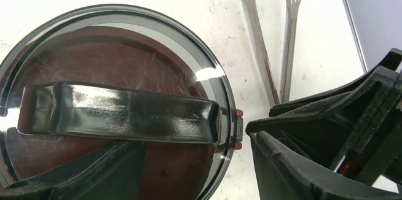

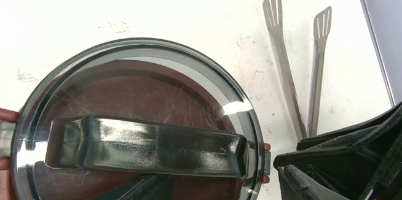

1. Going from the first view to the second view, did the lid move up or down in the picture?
Down
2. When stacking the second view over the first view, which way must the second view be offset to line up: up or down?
Up
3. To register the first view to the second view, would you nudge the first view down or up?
Down
